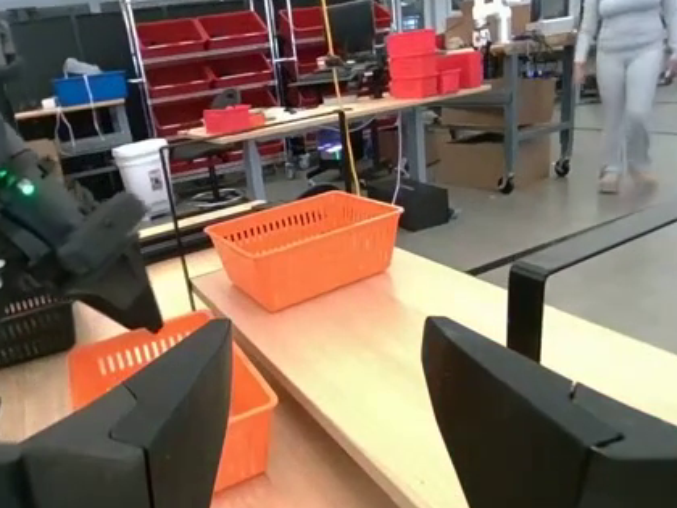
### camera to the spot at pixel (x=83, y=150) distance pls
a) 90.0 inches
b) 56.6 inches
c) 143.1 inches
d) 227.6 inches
c

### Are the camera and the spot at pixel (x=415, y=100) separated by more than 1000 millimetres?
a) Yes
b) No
a

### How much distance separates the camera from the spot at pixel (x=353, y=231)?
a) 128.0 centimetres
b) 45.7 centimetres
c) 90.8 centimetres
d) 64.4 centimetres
b

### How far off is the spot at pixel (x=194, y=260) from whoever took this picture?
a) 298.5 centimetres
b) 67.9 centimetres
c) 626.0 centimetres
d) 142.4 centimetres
b

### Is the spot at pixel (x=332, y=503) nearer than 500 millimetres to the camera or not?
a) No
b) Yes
b

